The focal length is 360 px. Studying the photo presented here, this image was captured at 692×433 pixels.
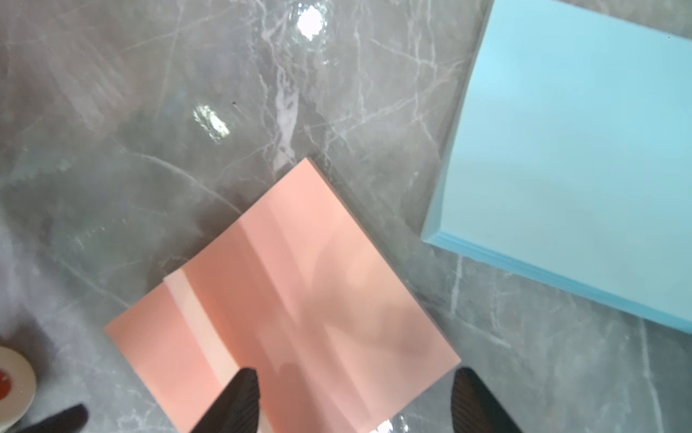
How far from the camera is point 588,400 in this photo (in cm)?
12.1

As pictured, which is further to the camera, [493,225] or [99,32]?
[99,32]

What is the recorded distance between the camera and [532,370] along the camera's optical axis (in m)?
0.121

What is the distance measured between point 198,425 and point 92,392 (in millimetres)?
86

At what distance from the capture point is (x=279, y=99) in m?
0.120

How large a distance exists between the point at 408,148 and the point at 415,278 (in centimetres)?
4.0

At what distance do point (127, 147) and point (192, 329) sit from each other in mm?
62

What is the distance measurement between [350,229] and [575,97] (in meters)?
0.079

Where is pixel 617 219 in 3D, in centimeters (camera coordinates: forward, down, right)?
(10.1, 0.0, 7.7)

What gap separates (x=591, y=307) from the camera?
0.385 feet

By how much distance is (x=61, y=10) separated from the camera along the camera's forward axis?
0.410 feet

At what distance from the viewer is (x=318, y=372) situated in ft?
0.403

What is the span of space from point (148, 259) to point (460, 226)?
0.106 meters

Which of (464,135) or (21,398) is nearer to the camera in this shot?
(464,135)

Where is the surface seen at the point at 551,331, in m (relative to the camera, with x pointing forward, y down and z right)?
(0.119, 0.034, 0.066)

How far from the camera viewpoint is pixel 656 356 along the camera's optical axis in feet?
0.383

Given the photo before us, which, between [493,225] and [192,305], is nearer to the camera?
[493,225]

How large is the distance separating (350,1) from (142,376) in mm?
137

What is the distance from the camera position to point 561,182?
103mm

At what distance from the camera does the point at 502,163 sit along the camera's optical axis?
105 mm

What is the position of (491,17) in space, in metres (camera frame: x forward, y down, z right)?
(0.103, -0.056, 0.044)
